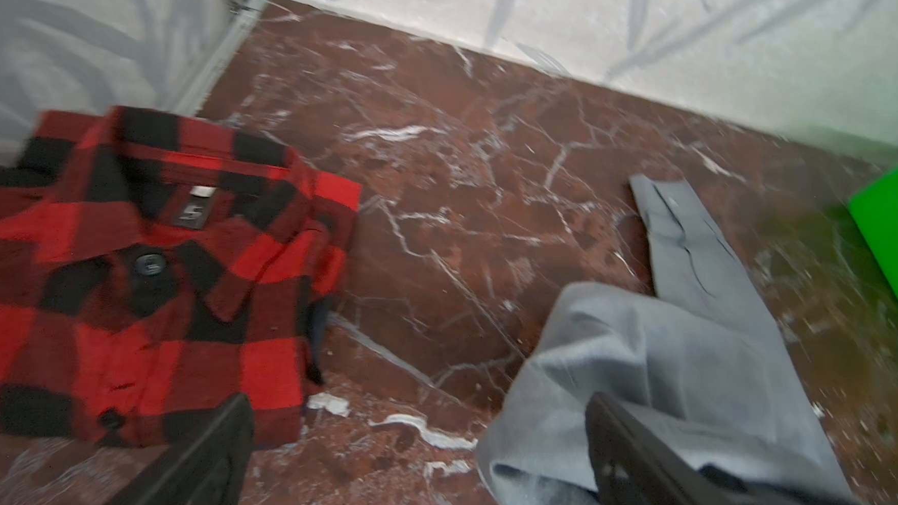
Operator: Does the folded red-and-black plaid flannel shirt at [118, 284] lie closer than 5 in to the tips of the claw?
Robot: no
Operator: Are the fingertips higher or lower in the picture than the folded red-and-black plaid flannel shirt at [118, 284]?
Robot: lower
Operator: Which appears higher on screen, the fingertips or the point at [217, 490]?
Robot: the fingertips
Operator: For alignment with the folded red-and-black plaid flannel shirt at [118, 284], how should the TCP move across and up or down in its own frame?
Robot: 7.2 in to the left, 1.5 in down
